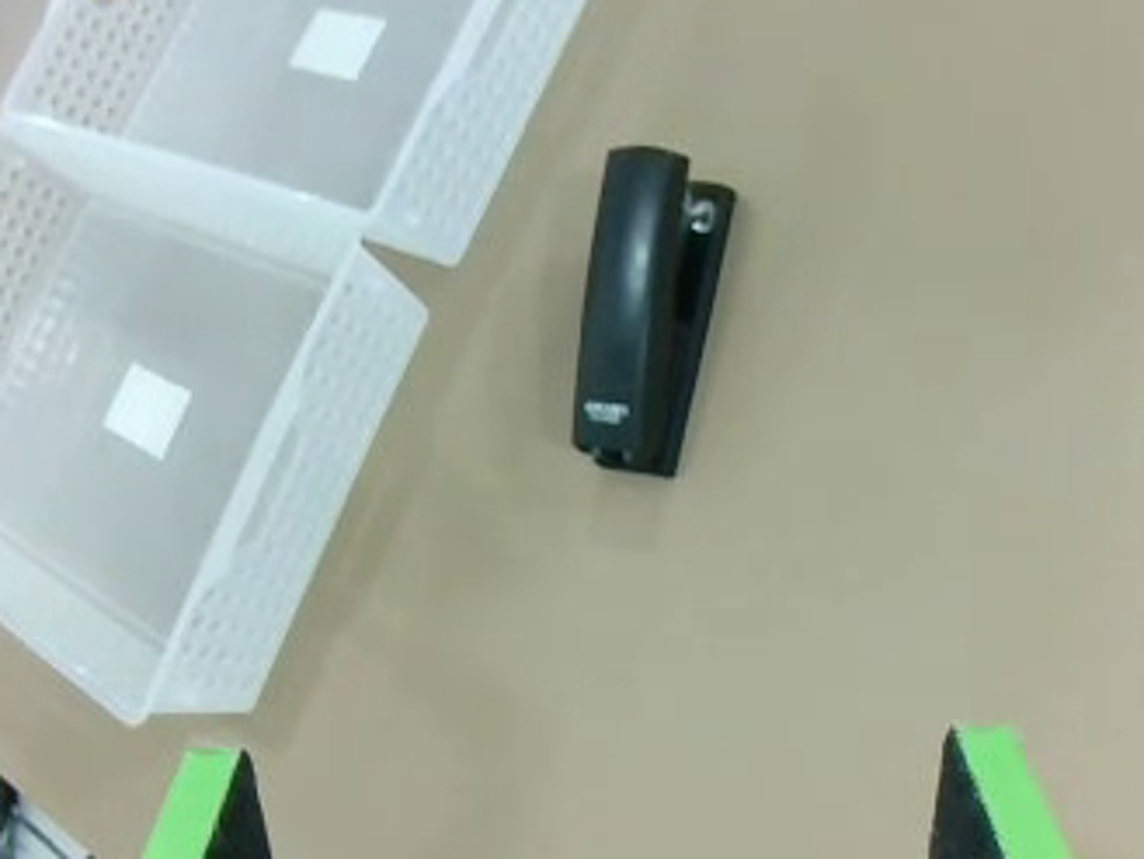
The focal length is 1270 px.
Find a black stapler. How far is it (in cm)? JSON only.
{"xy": [662, 227], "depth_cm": 44.8}
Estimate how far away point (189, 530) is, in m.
0.569
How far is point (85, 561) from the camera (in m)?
0.596
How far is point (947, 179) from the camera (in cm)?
46.1
